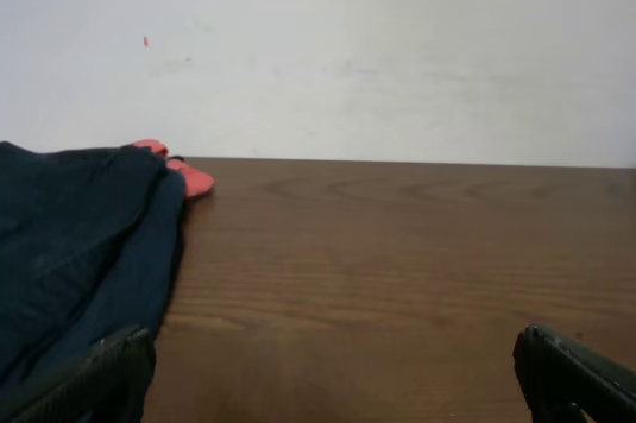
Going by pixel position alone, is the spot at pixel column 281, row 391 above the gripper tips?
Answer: No.
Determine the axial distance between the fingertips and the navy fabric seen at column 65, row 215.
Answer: The fingertips would draw even with the navy fabric seen at column 65, row 215 after a forward move of 10.0 inches.
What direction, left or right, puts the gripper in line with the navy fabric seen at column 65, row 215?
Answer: The lateral correction needed for the navy fabric seen at column 65, row 215 is to the left.
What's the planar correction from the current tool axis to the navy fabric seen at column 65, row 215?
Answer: The in-plane displacement from the gripper axis to the navy fabric seen at column 65, row 215 amounts to 10.2 inches to the left and 3.7 inches down.
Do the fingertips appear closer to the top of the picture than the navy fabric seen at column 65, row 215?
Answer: No.
